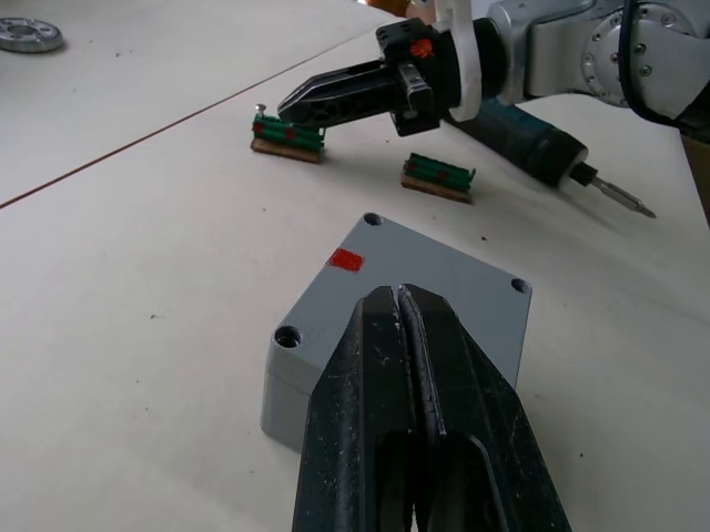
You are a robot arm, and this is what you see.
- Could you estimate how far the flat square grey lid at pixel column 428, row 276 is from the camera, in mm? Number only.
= 159
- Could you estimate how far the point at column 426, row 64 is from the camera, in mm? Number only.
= 250
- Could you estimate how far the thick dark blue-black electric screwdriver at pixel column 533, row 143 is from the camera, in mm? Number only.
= 329
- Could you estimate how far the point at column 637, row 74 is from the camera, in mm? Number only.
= 228
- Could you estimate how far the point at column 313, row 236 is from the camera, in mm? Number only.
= 241
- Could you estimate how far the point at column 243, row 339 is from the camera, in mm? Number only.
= 185
